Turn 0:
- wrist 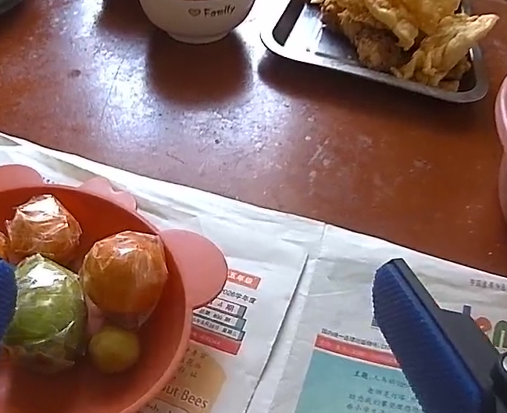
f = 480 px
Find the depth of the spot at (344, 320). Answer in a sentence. I'd estimate 9.7 in.
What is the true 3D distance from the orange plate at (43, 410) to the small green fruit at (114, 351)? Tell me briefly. About 1.8 in apart.
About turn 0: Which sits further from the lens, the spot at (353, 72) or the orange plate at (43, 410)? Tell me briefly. Farther: the spot at (353, 72)
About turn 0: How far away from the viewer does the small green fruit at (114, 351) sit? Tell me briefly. Close to 8.1 in.
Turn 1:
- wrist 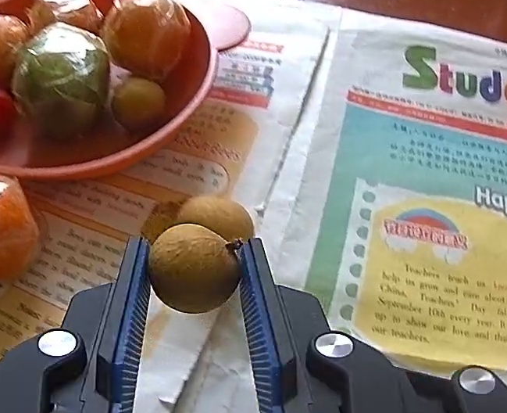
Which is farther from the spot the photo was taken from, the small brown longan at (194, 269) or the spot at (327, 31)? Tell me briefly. The spot at (327, 31).
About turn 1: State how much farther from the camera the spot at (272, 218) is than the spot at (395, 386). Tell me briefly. by 4.6 in
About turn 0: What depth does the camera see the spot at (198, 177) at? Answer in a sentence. I'd say 12.2 in.
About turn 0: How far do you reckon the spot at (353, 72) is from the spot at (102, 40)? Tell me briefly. About 9.1 in, straight-line.
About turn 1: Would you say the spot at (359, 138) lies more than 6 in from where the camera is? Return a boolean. true
